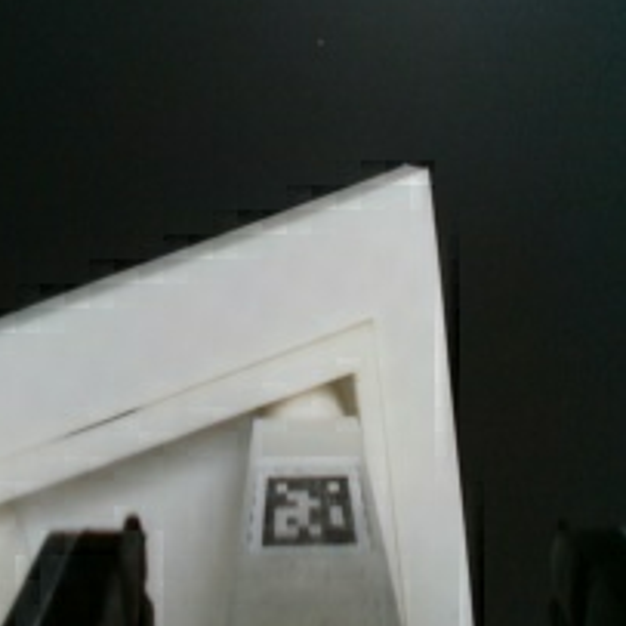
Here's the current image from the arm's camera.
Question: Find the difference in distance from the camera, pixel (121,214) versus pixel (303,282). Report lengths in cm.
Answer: 2.5 cm.

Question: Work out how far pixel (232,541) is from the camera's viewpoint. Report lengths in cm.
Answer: 16.9 cm.

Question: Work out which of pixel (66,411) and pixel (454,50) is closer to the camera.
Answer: Pixel (66,411).

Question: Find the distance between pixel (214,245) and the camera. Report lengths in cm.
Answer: 14.8 cm.

